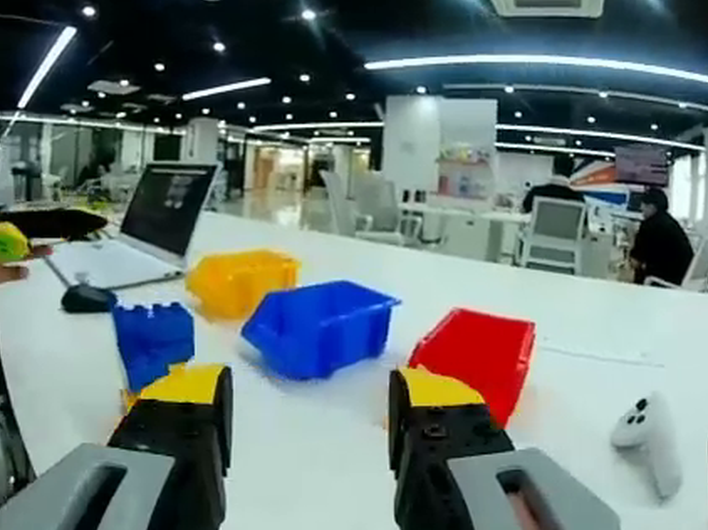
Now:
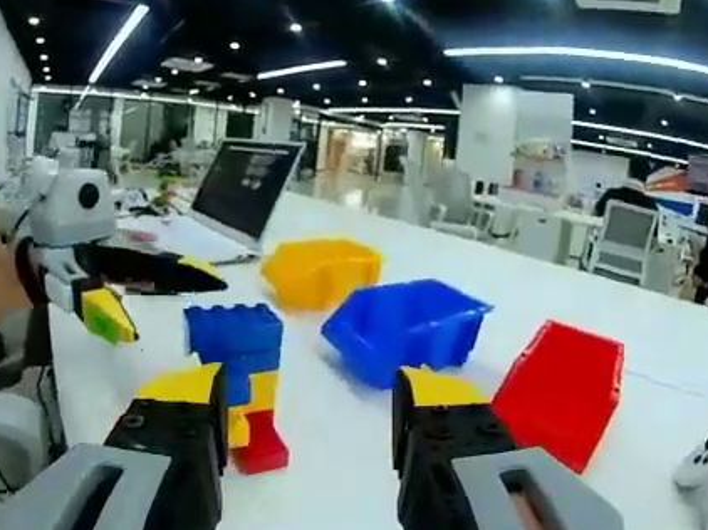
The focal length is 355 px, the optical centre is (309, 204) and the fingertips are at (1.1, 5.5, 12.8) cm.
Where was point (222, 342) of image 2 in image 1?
[143, 335]
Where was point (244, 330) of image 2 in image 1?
[160, 322]
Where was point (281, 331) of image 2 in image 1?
[191, 322]
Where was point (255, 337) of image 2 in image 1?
[170, 329]
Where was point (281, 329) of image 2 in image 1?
[191, 320]
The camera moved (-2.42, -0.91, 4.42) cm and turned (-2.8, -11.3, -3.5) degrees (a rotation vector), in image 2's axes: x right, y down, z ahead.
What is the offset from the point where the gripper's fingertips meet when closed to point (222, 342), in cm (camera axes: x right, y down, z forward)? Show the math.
In image 1: (143, 335)
Lens distortion: too large to triangulate
Depth ~ 20.9 cm
Right of the camera ~ -5.5 cm
Down from the camera ~ 8.8 cm
From the fingertips = (right, down, depth) - fingertips = (-5.5, 8.8, 20.9) - (1.1, 5.5, 12.8) = (-6.6, 3.3, 8.1) cm
Between the fingers? no
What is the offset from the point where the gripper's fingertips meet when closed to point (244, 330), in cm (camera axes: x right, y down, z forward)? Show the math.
In image 1: (160, 322)
Lens distortion: too large to triangulate
Depth ~ 21.3 cm
Right of the camera ~ -4.1 cm
Down from the camera ~ 8.0 cm
From the fingertips = (right, down, depth) - fingertips = (-4.1, 8.0, 21.3) - (1.1, 5.5, 12.8) = (-5.2, 2.5, 8.5) cm
Between the fingers? no
